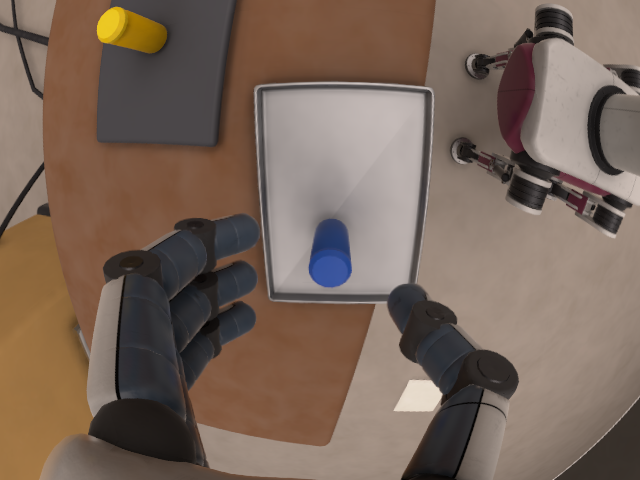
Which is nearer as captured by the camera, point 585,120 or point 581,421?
point 585,120

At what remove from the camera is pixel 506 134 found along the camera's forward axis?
49.6 centimetres

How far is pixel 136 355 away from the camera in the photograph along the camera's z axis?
44 millimetres

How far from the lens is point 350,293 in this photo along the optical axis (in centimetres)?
26.3

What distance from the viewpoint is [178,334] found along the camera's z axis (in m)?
0.087

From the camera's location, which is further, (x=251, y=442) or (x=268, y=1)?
(x=251, y=442)

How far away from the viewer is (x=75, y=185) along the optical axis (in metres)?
0.237

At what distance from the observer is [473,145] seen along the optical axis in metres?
0.866

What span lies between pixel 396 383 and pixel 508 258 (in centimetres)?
85.3

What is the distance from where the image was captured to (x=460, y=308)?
1213mm

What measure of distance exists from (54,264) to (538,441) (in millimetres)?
3590

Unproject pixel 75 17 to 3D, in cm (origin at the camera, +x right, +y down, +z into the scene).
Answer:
(-24.8, -22.6, 16.6)

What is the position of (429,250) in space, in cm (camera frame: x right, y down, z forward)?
(42.9, 4.1, 111.1)

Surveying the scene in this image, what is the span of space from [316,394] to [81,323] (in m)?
0.343

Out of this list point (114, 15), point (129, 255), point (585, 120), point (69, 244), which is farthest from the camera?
point (585, 120)

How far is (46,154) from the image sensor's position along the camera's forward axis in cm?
22.4

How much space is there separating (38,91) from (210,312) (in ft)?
5.439

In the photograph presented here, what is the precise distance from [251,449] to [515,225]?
7.351 ft

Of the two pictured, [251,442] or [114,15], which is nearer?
[114,15]

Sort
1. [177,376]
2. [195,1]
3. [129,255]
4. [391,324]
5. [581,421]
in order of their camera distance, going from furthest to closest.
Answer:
[581,421] > [391,324] > [195,1] > [129,255] > [177,376]

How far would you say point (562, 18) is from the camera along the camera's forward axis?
34.6 centimetres

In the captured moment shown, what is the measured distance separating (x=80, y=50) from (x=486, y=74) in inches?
41.95

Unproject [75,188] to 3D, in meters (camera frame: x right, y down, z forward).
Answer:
(-0.261, -0.055, 0.239)
